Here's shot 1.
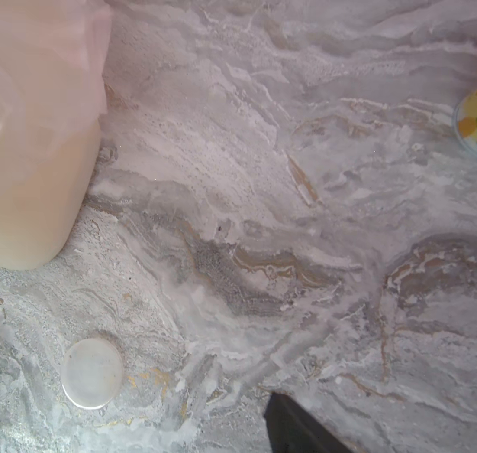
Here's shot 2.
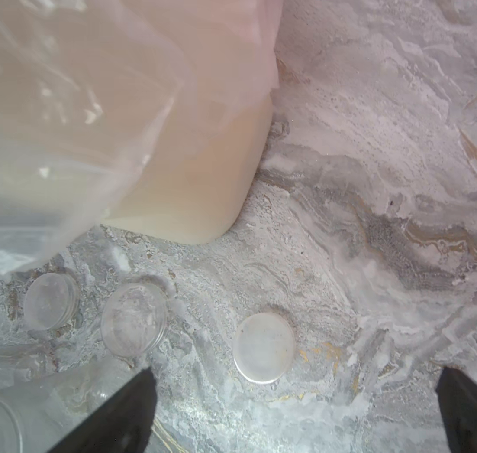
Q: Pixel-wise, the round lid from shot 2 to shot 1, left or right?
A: left
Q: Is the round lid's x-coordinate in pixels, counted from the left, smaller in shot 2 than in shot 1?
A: no
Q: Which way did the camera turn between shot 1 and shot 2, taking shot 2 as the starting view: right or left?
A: right
